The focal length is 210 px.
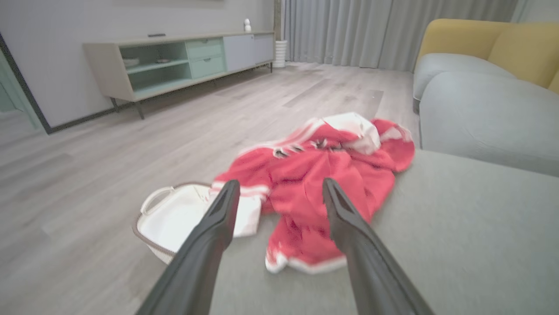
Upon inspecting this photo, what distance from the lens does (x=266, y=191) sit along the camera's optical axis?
0.29 metres

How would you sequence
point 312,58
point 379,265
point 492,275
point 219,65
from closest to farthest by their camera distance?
point 379,265 < point 492,275 < point 219,65 < point 312,58

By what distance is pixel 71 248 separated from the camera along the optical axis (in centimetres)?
67.2

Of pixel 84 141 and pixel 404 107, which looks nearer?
pixel 84 141

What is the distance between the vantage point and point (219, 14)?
238.1cm

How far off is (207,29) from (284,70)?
4.034 feet

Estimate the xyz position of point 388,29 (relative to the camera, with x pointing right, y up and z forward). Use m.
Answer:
(1.595, 1.998, 3.043)

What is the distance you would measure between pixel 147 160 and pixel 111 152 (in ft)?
0.90

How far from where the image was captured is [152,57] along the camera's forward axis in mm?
1761

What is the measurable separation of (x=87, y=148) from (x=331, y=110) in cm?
167.2

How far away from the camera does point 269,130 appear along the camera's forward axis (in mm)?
1399

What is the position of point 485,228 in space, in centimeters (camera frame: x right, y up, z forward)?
(25.3, -7.5, 25.1)

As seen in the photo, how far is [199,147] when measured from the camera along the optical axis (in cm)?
122.3

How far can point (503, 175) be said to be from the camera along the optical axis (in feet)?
1.12

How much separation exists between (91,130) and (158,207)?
126.5cm

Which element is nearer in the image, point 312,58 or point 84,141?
point 84,141

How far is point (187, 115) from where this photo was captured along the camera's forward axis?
1652 millimetres

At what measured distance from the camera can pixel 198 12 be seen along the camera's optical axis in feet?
7.05

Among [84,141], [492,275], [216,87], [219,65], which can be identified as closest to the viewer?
[492,275]

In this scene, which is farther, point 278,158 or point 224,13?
point 224,13

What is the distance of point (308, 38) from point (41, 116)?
3.60 m

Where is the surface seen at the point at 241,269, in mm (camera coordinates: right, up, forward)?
(-42, -114, 237)

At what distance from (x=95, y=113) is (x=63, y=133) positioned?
28.8 centimetres
